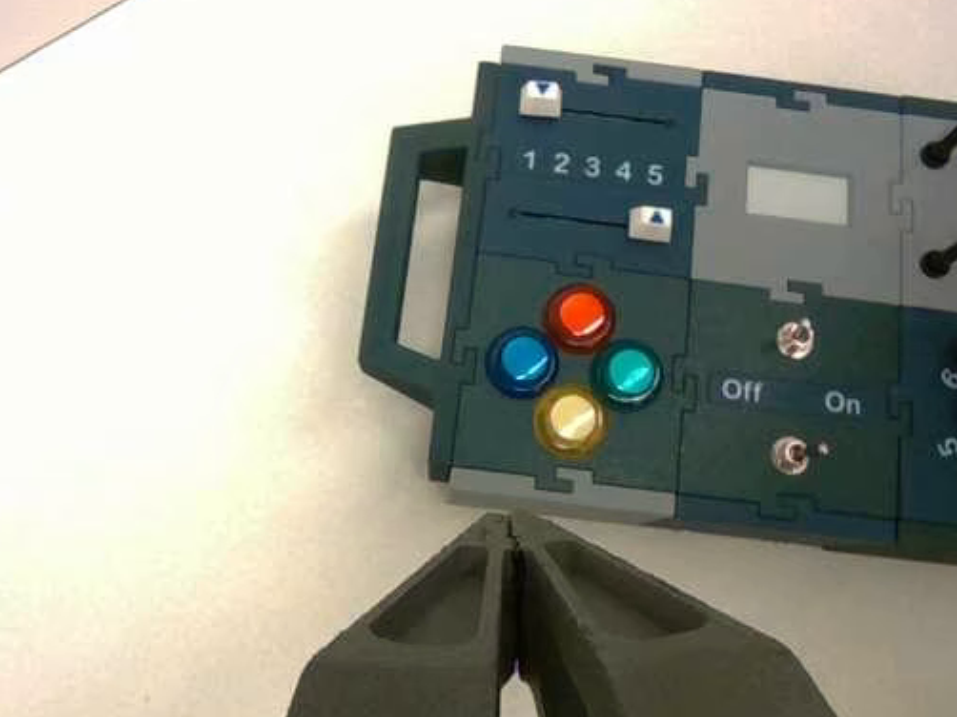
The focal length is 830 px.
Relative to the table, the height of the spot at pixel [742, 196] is 9 cm.
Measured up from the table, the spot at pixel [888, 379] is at 9 cm.
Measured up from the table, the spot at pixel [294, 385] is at 0 cm.
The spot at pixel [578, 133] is 9 cm above the table.
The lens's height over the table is 45 cm.
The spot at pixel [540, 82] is 9 cm above the table.
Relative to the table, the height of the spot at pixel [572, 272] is 9 cm.
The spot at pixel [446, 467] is 8 cm above the table.
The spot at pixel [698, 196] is 9 cm above the table.
